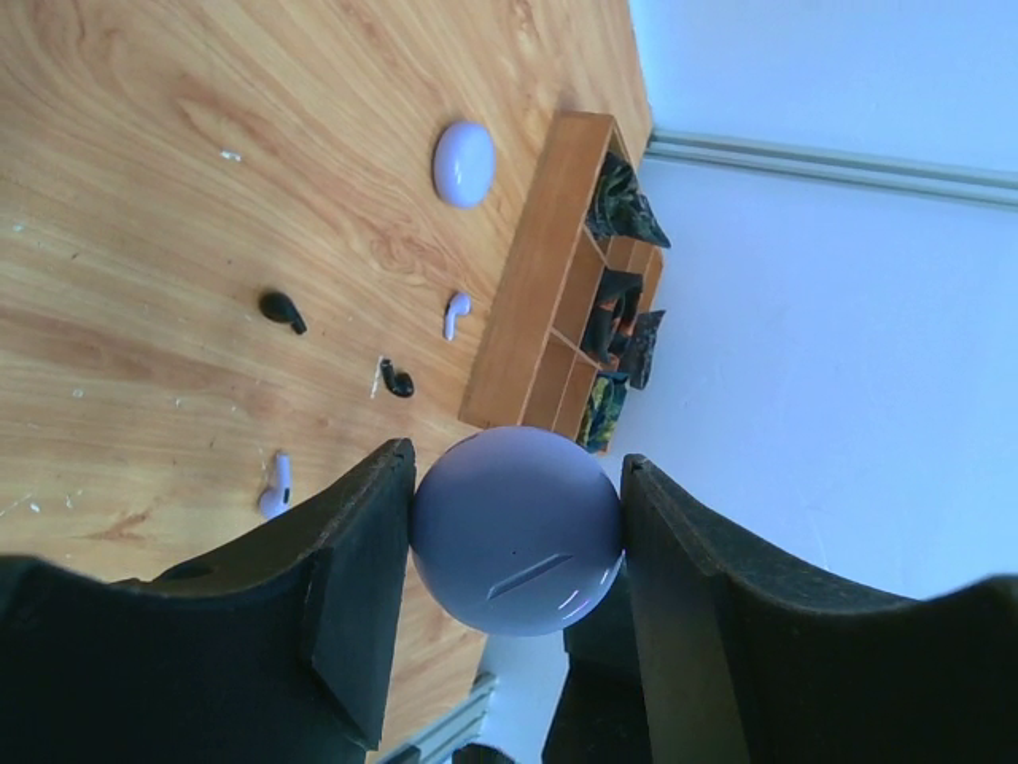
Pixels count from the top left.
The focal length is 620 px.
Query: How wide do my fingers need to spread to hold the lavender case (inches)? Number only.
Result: 1.8
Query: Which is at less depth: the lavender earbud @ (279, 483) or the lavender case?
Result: lavender case
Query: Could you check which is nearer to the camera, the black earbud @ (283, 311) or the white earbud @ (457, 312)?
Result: black earbud
